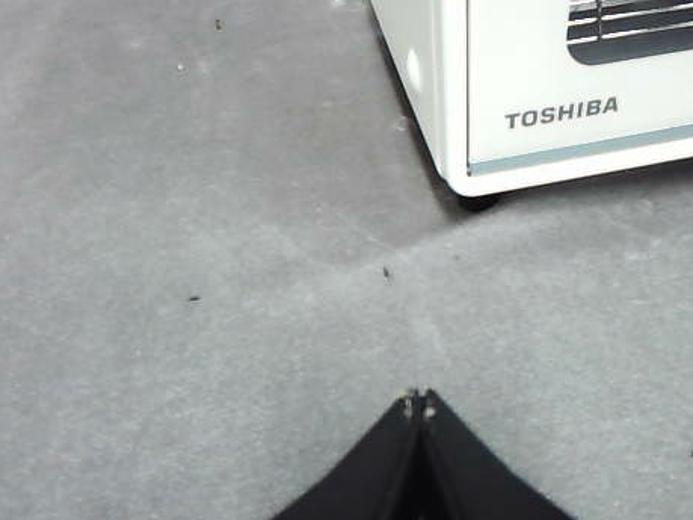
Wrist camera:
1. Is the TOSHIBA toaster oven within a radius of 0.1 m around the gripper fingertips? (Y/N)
N
